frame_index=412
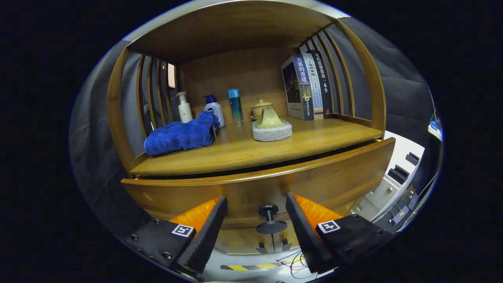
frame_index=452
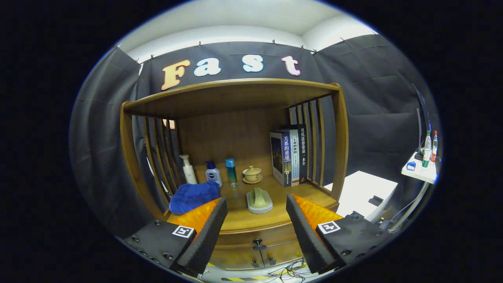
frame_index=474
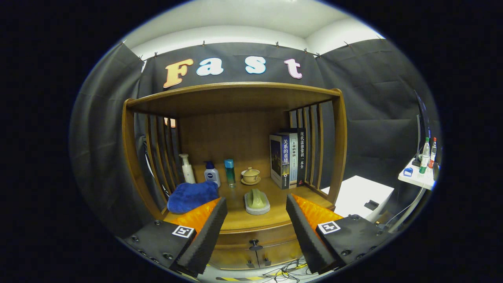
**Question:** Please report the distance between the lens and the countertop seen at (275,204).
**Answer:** About 391 millimetres.

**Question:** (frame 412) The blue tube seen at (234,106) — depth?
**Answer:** About 418 millimetres.

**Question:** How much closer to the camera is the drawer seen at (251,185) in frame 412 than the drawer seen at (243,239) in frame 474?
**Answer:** 141 millimetres.

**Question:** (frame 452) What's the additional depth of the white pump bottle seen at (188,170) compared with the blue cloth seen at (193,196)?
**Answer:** About 131 millimetres.

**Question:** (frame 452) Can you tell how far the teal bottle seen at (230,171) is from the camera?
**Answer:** About 533 millimetres.

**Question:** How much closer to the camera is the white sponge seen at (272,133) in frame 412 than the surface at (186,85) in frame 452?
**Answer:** 593 millimetres.

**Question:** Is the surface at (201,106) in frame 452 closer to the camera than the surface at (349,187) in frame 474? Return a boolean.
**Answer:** True

